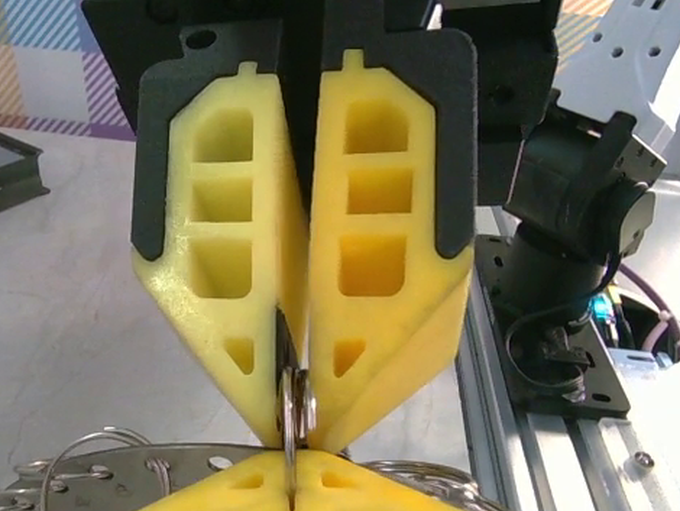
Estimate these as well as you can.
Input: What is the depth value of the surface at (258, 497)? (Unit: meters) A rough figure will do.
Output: Depth: 0.07 meters.
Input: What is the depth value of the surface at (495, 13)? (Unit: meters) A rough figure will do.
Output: Depth: 0.13 meters.
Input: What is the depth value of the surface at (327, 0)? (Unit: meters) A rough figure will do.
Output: Depth: 0.10 meters.
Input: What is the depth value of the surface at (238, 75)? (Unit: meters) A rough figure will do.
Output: Depth: 0.10 meters.
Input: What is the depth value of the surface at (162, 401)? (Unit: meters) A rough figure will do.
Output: Depth: 0.32 meters.
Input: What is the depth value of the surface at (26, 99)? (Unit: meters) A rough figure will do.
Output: Depth: 0.69 meters.
